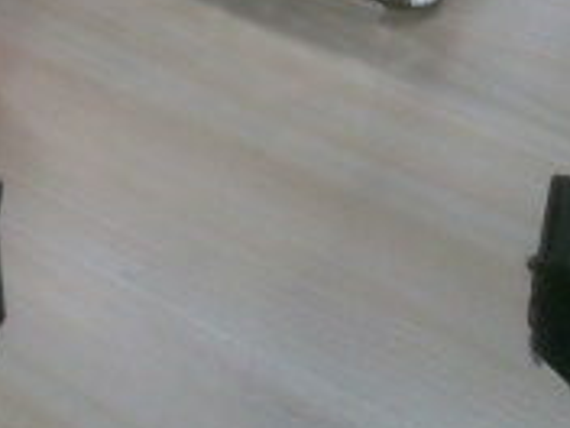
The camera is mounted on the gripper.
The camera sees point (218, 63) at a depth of 0.204 meters.
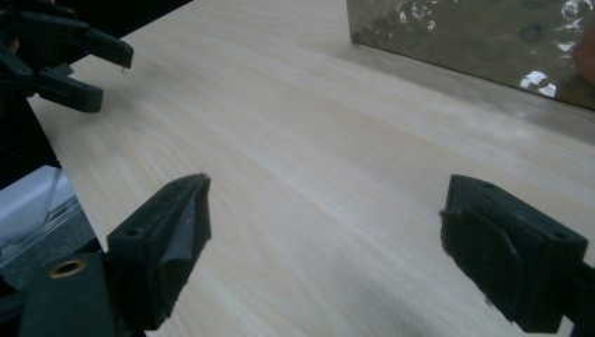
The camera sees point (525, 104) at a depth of 0.198 meters.
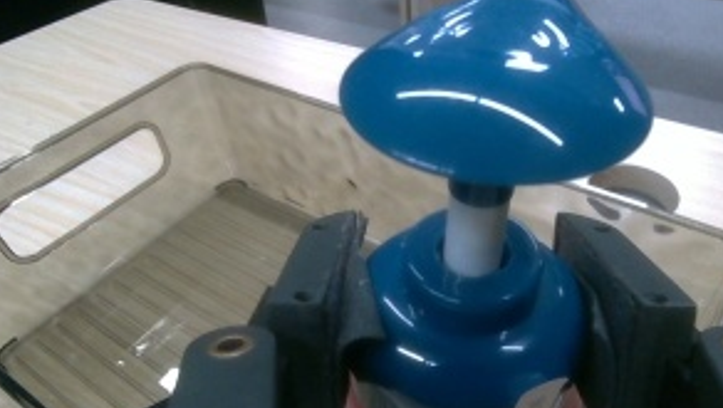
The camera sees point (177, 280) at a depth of 0.276 meters.
